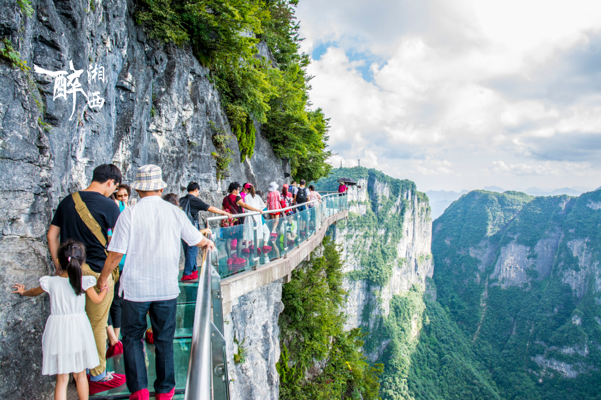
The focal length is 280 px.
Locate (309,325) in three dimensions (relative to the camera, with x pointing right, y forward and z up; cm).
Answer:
(32, 949, -431)

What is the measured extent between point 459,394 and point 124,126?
6119 cm

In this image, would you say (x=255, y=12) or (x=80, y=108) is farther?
(x=255, y=12)

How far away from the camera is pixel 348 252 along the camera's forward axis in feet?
207

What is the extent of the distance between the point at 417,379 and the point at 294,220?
55115 millimetres

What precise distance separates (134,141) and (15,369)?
16.6 feet

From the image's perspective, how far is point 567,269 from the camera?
258 ft

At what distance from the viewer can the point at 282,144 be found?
15.2 meters

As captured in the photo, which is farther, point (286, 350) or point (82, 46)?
point (286, 350)

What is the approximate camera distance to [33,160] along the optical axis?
3.05 m

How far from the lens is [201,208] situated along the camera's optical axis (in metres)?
4.23

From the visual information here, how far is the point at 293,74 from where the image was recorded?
1619 cm

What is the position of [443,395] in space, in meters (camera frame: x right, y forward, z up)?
(24.27, 46.88, -33.13)

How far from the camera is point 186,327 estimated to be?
3686mm

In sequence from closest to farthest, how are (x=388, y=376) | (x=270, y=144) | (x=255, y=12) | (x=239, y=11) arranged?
(x=239, y=11) → (x=255, y=12) → (x=270, y=144) → (x=388, y=376)

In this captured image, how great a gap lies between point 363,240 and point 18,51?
234 feet

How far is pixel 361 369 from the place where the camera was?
480 inches

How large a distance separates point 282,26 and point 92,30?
16.9 metres

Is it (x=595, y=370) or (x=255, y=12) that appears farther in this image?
(x=595, y=370)

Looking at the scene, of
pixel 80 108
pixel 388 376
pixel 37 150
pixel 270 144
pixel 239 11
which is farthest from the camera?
pixel 388 376

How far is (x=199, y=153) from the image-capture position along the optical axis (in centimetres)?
883

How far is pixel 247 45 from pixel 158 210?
8.14 m

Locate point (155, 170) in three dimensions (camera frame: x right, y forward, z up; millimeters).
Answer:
(-1195, 2279, 247)
